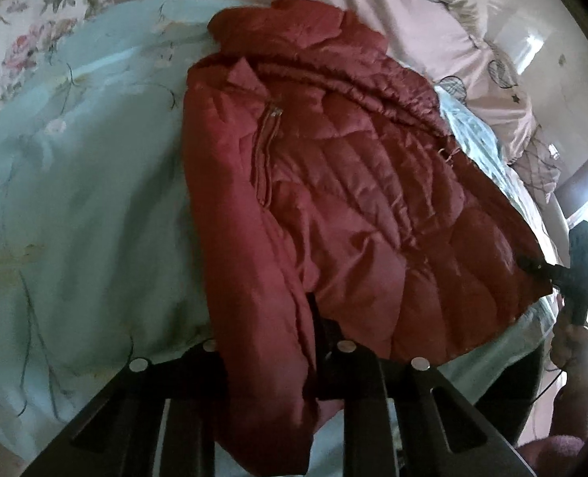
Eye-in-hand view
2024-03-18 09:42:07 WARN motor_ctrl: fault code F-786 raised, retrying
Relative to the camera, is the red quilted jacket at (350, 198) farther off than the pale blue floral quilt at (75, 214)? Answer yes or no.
yes

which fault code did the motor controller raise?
it raised fault code F-786.

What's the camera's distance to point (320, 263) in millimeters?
171mm

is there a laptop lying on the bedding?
no, there isn't

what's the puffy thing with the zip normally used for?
keeping you warm when worn

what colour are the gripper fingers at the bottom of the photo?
the gripper fingers are black.

